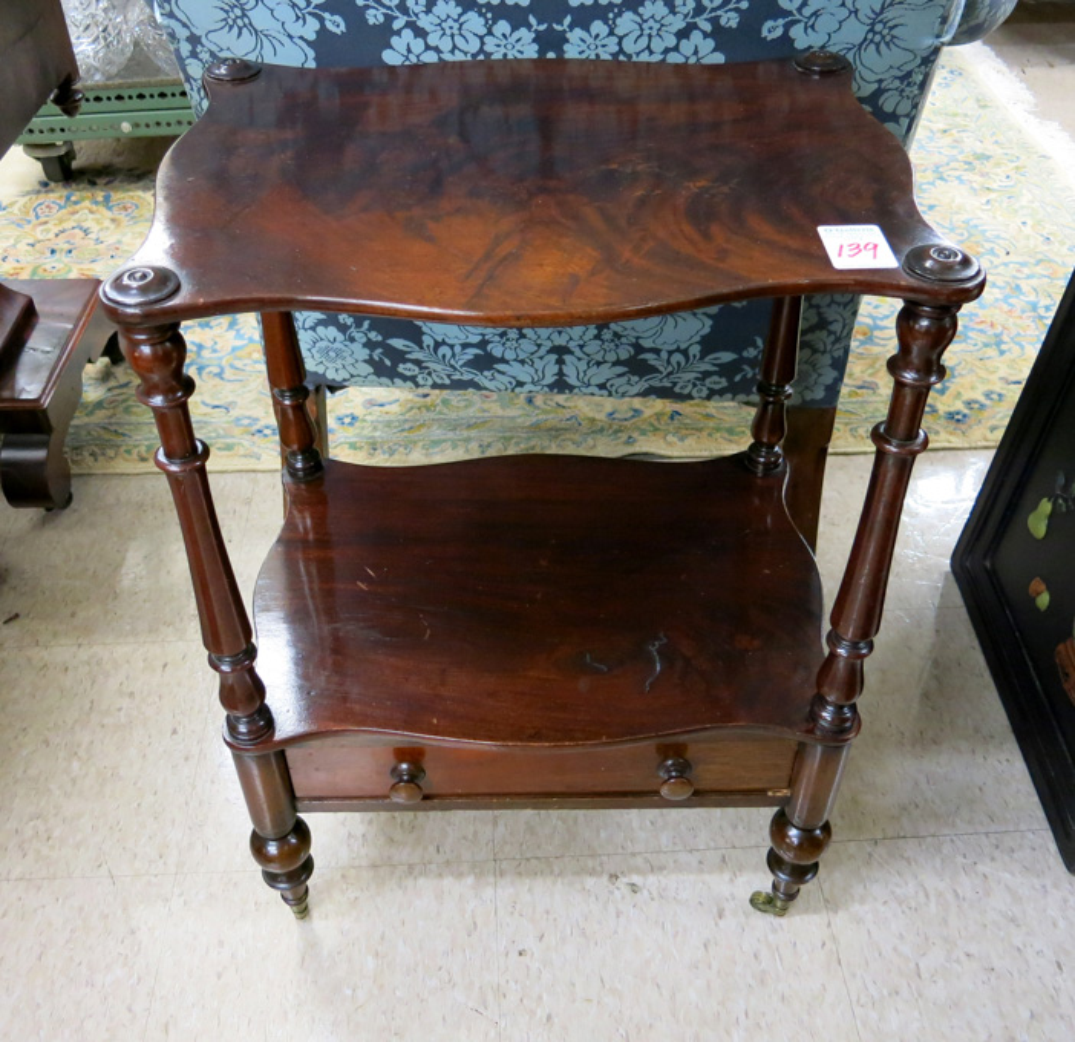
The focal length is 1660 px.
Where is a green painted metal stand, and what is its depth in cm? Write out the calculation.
Pixel: (107, 120)
Opposite edges: (23, 147), (186, 95)
Size in the image = √((186 - 23)² + (147 - 95)²) = 171 px
Actual size ≈ 27.4 cm
Distance from the camera = focal length · actual size / size in the image = 1660 · 27.4 / 171 = 266.0 cm
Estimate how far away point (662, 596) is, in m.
1.531
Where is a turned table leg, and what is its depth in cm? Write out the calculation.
Pixel: (216, 599)
Opposite edges: (133, 268), (299, 917)
Size in the image = √((299 - 133)² + (917 - 268)²) = 670 px
Actual size ≈ 54.3 cm
Distance from the camera = focal length · actual size / size in the image = 1660 · 54.3 / 670 = 134.5 cm
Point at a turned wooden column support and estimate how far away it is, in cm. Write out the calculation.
Pixel: (865, 583)
Opposite edges: (778, 914), (948, 247)
Size in the image = √((948 - 778)² + (914 - 247)²) = 688 px
Actual size ≈ 55.8 cm
Distance from the camera = focal length · actual size / size in the image = 1660 · 55.8 / 688 = 134.6 cm
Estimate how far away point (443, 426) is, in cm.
219.5
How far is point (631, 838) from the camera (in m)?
1.665
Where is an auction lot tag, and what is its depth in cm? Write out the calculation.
Pixel: (856, 245)
Opposite edges: (818, 233), (898, 262)
Size in the image = √((898 - 818)² + (262 - 233)²) = 85 px
Actual size ≈ 6.1 cm
Distance from the camera = focal length · actual size / size in the image = 1660 · 6.1 / 85 = 119.1 cm
